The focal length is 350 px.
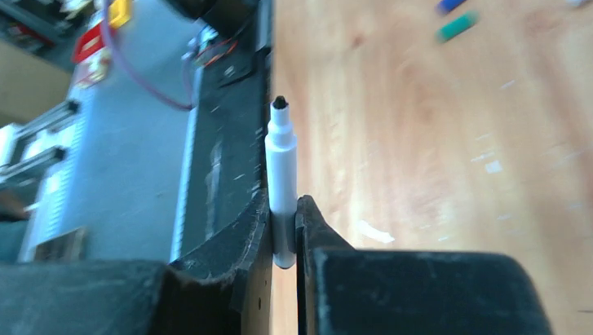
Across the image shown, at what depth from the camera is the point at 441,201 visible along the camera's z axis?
275 mm

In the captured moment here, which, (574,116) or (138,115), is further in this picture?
(138,115)

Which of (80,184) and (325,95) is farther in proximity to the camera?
(80,184)

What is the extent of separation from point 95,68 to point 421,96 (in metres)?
0.687

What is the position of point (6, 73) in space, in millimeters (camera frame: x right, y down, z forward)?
(-2365, -766, 2827)

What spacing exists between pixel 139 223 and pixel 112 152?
0.180 m

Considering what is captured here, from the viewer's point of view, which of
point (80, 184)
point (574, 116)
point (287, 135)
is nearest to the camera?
point (287, 135)

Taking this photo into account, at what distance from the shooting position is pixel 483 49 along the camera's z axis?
292 mm

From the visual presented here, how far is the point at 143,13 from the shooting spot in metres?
0.727

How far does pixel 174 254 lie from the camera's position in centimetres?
43.0

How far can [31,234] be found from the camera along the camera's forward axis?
687 millimetres

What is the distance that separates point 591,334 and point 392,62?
0.837 ft

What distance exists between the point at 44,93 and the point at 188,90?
3243mm

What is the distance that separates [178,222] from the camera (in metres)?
0.444

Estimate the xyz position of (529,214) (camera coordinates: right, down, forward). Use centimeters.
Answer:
(16.1, 3.2, 23.8)

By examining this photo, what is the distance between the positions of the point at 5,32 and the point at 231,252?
15.173 feet

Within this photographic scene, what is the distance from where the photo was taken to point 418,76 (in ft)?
1.046

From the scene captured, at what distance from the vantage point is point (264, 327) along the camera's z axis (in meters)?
0.106

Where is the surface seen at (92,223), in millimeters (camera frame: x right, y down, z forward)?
(-329, 91, 567)

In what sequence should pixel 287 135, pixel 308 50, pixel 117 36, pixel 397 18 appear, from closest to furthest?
pixel 287 135 < pixel 397 18 < pixel 308 50 < pixel 117 36

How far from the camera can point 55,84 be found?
10.172ft

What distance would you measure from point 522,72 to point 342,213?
7.30 inches

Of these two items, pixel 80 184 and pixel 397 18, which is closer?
pixel 397 18
